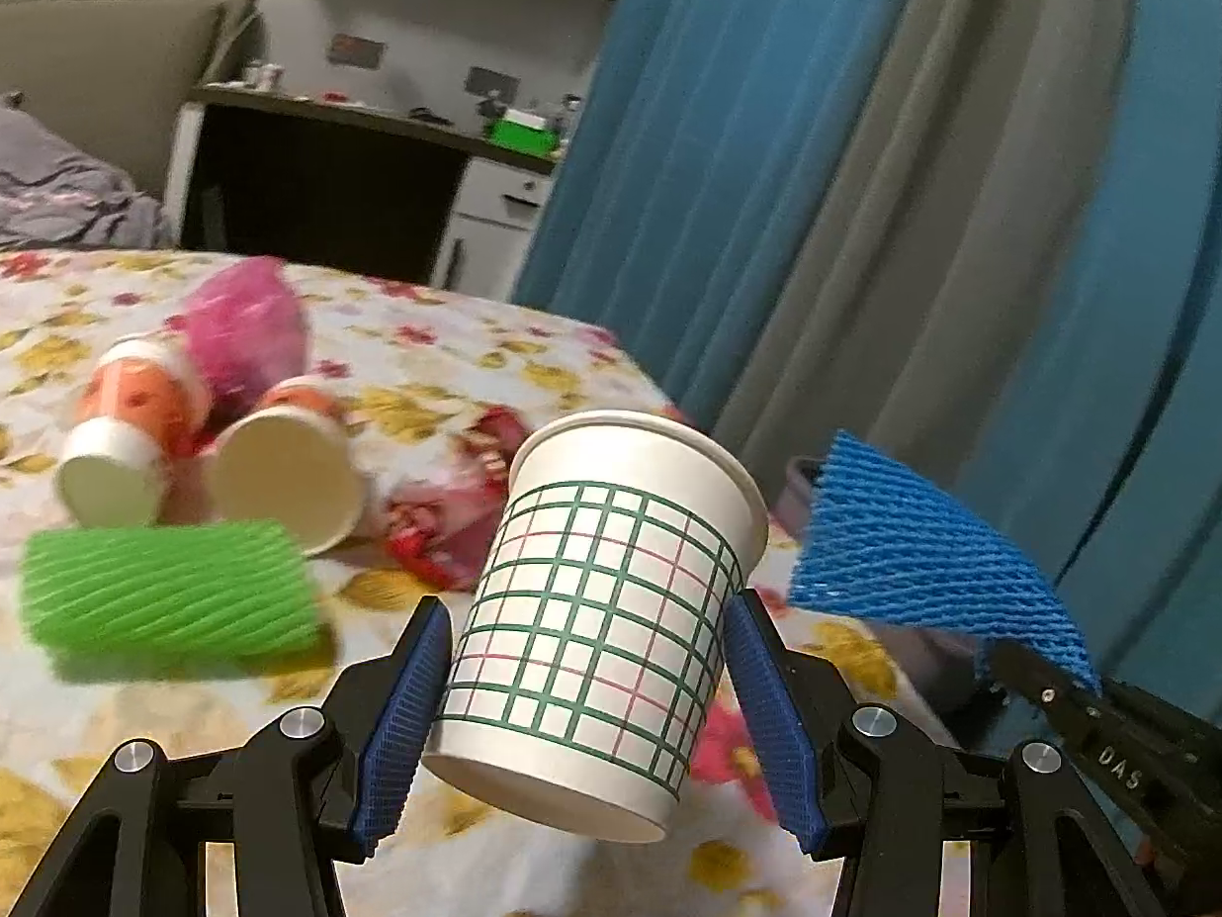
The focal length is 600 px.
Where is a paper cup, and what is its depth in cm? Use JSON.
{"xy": [587, 666], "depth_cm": 9.6}
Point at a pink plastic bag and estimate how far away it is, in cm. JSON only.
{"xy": [247, 335], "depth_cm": 29.3}
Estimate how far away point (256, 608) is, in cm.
19.8
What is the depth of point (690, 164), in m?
0.881
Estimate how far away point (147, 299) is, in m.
0.409
